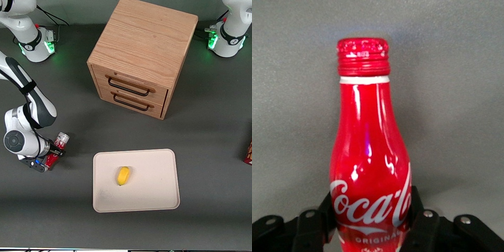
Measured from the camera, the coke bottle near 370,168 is 107 millimeters away.
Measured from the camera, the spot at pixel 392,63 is 134 millimeters away.
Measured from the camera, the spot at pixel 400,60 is 133 millimeters away.
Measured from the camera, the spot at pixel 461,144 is 150 millimeters away.
